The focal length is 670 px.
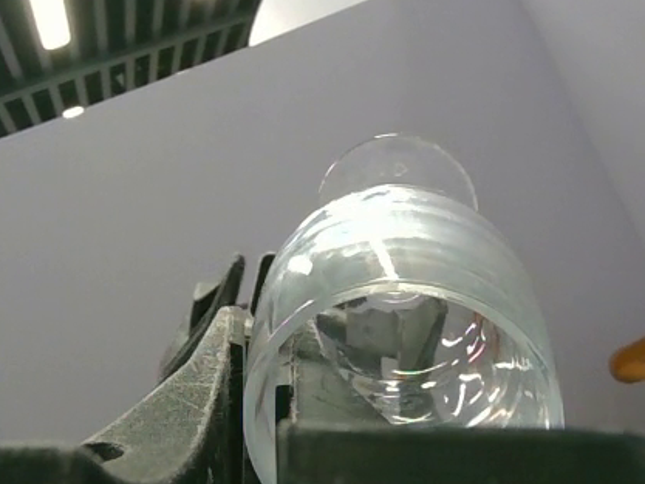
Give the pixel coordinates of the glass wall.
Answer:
(407, 322)

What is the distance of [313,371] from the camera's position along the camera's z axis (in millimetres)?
104

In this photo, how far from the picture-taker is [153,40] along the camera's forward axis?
12.122ft

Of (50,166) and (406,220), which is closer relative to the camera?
(406,220)

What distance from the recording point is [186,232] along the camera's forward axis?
2.867 ft

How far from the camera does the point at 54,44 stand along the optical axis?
317.4cm

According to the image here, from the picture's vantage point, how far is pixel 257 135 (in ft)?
2.98

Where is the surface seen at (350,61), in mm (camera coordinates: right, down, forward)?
(38, -254, 943)

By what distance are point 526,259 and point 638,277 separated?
17.1cm

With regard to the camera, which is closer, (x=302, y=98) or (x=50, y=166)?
(x=50, y=166)

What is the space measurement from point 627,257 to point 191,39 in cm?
330.4

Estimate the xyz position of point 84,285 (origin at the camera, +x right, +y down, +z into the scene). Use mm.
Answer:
(-303, 55, 842)

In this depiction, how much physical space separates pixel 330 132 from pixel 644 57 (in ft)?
1.32

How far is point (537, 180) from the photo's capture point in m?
0.97

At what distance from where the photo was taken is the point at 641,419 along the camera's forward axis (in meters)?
0.95

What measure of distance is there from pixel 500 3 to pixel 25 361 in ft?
2.69

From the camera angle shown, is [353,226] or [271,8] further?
[271,8]

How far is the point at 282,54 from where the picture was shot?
3.042 feet
